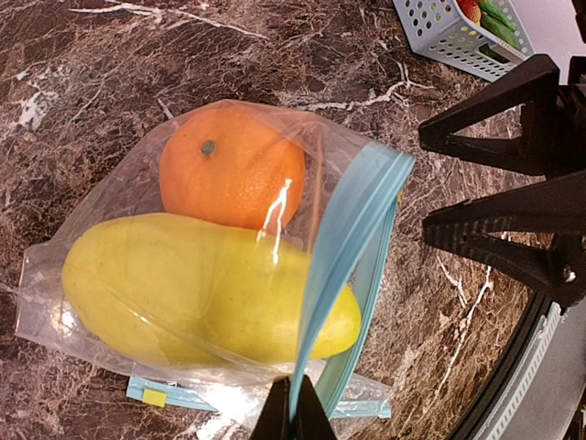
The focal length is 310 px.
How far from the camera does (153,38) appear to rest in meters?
0.195

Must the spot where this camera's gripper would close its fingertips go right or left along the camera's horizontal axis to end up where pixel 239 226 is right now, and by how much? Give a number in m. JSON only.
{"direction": "left", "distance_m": 0.021}

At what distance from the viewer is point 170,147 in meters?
0.133

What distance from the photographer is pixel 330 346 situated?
4.20 inches

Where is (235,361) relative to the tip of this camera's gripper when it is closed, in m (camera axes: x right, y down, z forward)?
(-0.019, -0.008, 0.003)

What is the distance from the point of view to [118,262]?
9.3 cm

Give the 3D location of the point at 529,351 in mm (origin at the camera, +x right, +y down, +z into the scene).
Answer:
(349, 185, 326)

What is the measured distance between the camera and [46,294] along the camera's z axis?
0.151m

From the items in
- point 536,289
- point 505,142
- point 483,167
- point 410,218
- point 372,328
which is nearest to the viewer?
point 536,289

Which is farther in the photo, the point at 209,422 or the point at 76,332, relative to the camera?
the point at 209,422

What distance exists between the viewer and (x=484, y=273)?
0.971ft

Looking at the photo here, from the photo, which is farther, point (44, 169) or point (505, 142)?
point (44, 169)

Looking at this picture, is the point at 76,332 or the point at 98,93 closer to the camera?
the point at 76,332

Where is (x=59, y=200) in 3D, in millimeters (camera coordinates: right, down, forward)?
(-141, -13, 162)

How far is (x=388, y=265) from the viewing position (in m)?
0.244

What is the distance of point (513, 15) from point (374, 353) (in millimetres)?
489

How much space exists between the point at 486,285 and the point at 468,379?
106 mm

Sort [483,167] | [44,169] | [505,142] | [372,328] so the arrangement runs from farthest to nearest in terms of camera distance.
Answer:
[483,167], [372,328], [44,169], [505,142]

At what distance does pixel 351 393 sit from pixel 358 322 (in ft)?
0.463

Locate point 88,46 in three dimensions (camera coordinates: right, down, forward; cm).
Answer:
(-14.6, -12.9, 17.6)

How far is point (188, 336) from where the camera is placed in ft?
0.298

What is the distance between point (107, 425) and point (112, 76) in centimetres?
23.7

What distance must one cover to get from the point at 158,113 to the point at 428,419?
35.6cm

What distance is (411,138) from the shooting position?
0.901 ft

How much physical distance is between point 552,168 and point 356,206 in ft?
0.444

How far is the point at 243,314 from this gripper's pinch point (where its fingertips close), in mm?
30

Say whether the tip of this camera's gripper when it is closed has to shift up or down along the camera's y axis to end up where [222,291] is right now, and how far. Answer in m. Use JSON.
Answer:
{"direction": "up", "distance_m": 0.032}
